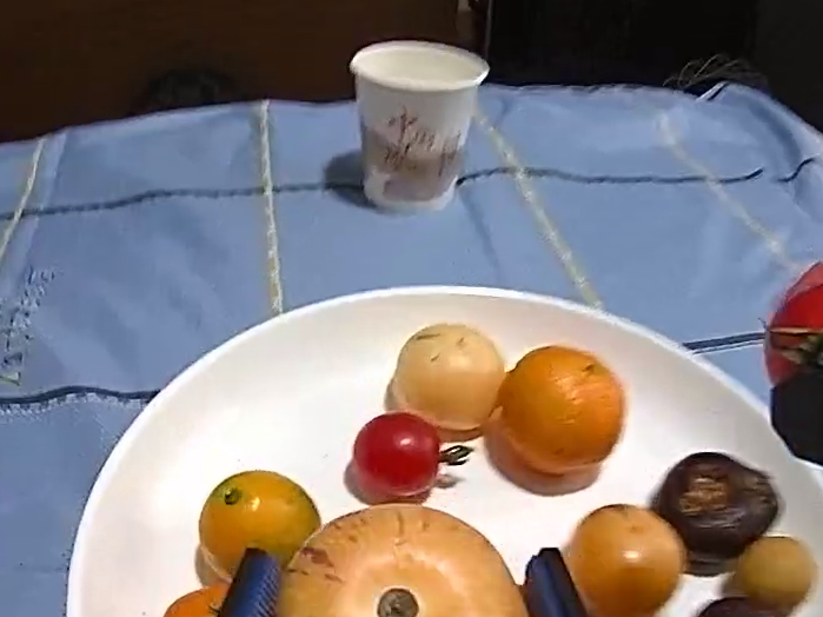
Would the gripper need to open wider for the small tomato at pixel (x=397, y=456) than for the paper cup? no
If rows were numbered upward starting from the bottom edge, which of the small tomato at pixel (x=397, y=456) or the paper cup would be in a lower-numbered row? the small tomato
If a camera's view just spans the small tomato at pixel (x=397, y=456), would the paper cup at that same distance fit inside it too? no
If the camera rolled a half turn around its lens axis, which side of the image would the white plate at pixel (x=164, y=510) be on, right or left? right
